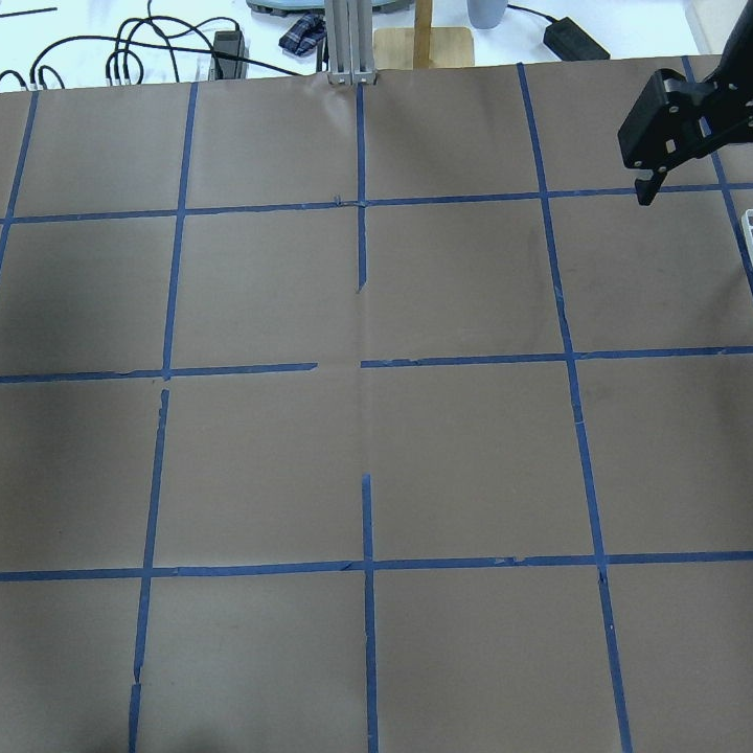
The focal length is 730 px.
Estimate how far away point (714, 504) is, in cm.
79.4
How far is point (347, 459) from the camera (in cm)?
83.4
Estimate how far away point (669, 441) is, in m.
0.825
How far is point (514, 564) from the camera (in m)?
0.776
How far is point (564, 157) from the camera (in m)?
0.991
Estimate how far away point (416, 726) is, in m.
0.715
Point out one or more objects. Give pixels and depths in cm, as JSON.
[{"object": "wooden mug tree stand", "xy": [423, 45], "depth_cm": 113.7}, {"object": "blue cup on desk", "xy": [484, 14], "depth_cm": 118.1}]
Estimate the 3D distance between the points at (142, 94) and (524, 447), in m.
0.759
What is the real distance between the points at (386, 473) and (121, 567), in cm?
30.8
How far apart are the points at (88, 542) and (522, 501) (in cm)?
48.2
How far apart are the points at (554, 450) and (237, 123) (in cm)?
63.4
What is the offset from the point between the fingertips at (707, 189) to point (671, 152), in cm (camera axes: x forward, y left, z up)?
-5.5, 4.9, 1.0
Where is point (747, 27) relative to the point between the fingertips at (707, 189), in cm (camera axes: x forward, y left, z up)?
-13.0, 4.3, 5.3
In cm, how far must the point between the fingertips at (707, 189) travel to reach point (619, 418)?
36.9
